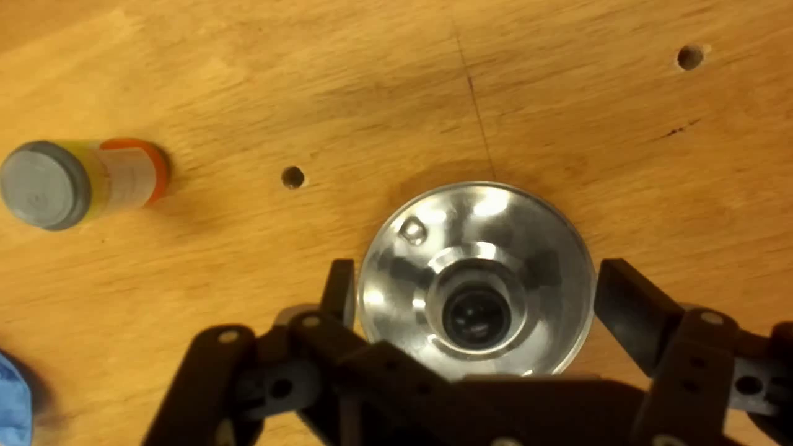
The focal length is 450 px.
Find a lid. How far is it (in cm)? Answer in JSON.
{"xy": [45, 186], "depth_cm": 14.2}
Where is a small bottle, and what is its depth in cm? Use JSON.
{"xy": [70, 180], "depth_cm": 14.2}
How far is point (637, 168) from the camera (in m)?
0.178
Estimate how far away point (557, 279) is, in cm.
17.6
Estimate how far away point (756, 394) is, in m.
0.113
